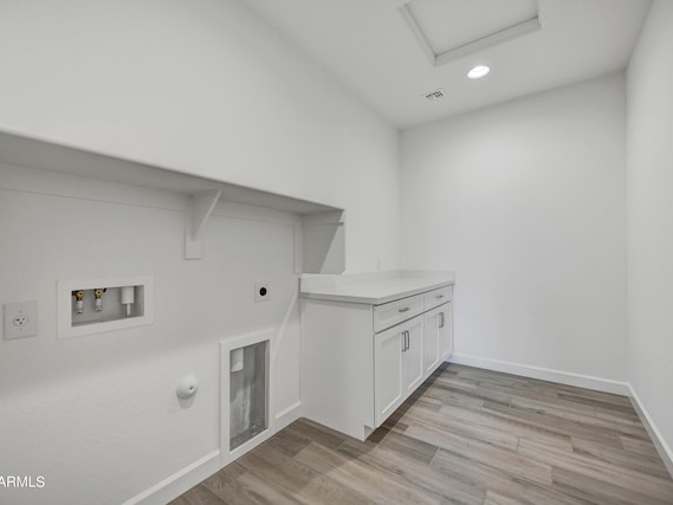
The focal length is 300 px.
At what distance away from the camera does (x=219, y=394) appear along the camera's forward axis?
154 centimetres

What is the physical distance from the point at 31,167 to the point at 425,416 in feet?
7.66

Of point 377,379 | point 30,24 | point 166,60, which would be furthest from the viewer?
point 377,379

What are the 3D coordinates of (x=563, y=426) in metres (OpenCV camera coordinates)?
(1.43, 1.10, 1.89)

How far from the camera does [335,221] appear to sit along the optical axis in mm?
1881

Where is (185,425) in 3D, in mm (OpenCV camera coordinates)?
(-702, 803, 1405)

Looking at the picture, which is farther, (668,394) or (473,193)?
(473,193)

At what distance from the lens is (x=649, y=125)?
175cm

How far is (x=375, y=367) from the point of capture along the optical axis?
1690 mm

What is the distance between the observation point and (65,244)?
3.50 ft

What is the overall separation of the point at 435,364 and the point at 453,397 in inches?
12.2

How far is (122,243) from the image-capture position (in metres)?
1.21

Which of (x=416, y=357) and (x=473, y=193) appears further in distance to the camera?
(x=473, y=193)

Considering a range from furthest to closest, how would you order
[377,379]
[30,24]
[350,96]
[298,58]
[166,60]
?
[350,96] → [298,58] → [377,379] → [166,60] → [30,24]

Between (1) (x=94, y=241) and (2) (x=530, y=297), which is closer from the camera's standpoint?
(1) (x=94, y=241)

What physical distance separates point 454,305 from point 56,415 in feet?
9.44

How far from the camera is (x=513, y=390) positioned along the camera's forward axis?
7.77 feet

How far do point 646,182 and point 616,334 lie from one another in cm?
119

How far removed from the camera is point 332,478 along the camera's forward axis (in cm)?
146

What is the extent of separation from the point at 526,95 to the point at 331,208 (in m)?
2.22

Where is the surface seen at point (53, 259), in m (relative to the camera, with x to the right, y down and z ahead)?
(-0.97, 0.02, 1.04)

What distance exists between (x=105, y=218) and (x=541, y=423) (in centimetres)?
262

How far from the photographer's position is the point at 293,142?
6.46 ft
